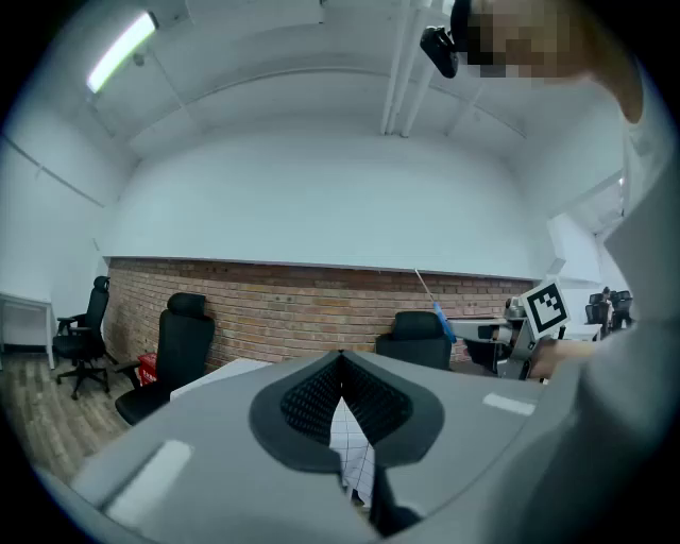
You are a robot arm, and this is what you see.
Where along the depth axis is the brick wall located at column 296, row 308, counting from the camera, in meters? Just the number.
1.022
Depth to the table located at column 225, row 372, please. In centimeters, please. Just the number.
67.6
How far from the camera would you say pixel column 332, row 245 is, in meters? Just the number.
0.975
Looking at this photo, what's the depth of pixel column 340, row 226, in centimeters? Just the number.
100.4
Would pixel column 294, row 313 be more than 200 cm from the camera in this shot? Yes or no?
no
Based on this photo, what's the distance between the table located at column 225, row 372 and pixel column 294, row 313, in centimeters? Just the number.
53.9
